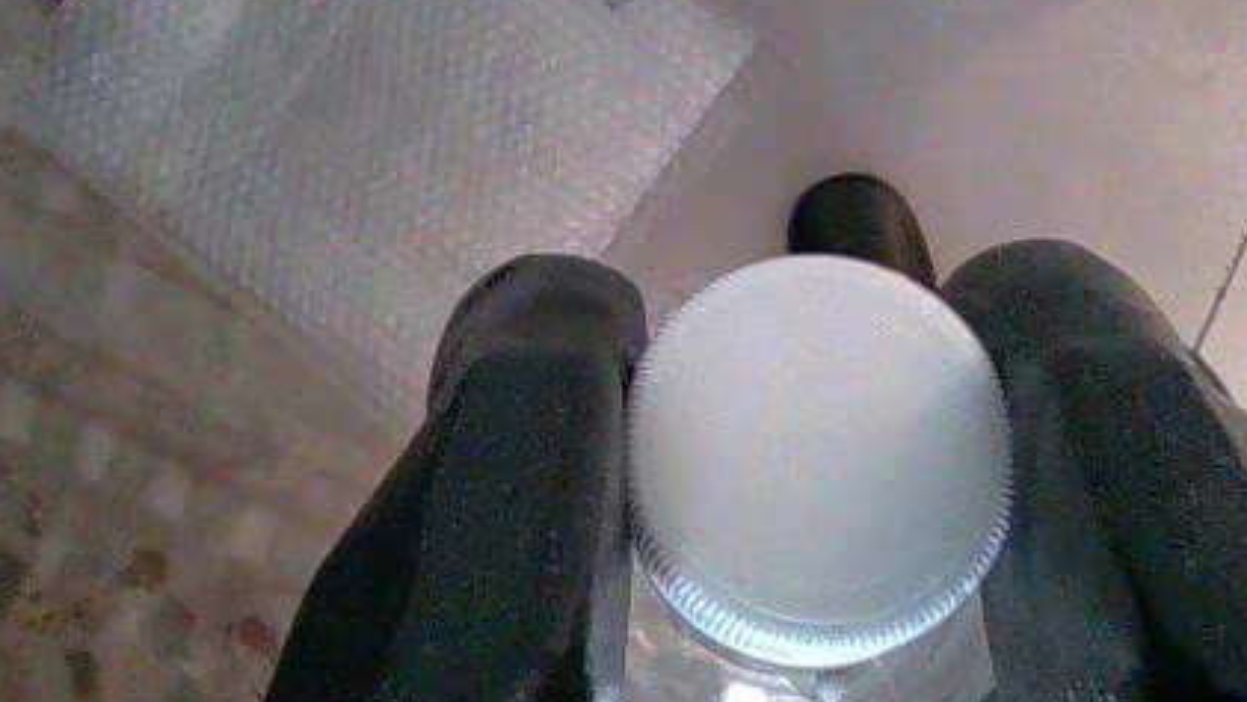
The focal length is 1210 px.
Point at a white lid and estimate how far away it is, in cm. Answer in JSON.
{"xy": [818, 419], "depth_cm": 8.3}
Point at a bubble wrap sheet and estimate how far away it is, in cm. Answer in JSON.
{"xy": [371, 63], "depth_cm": 63.4}
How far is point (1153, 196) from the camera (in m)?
0.61
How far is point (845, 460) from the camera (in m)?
0.08
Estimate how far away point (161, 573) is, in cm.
68.6
